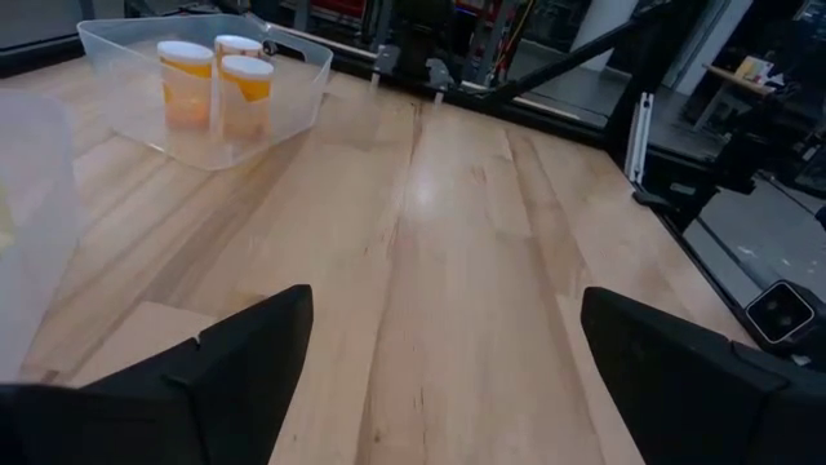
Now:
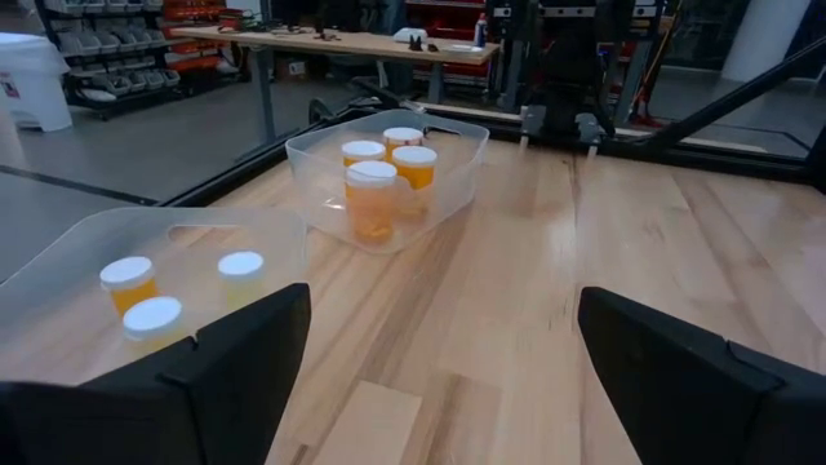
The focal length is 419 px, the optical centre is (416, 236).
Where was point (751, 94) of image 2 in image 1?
[572, 65]
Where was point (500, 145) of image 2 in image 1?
[352, 80]
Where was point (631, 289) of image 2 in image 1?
[449, 222]
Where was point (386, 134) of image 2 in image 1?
[218, 41]
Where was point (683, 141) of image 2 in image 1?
[517, 100]
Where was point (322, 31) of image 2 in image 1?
out of view
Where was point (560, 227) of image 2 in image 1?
[395, 163]
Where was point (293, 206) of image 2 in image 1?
[88, 108]
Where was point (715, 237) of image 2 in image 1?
[527, 184]
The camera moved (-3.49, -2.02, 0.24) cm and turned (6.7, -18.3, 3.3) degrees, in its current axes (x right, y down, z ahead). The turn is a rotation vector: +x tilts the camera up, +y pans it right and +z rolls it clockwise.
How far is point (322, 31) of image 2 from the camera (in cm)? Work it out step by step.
In image 1: out of view, so can't triangulate
Depth ≈ 245.8 cm
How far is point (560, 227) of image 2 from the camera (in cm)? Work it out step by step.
In image 1: (395, 163)
Lens distortion: small
With the camera's turn undone = (395, 163) rotated by (-6.7, 18.3, -3.3) degrees = (528, 209)
Disparity in x = 528 − 560 = -32 px
Pixels from centre = 528 − 416 = 112 px
Depth = (focal length × move right − pixels from centre × move ahead) / disparity = (419 × (-3.49) − 112 × 0.24) / (-32) = (-1462.31 − 26.88) / (-32) = -1489.19 / (-32) = 46.5 cm
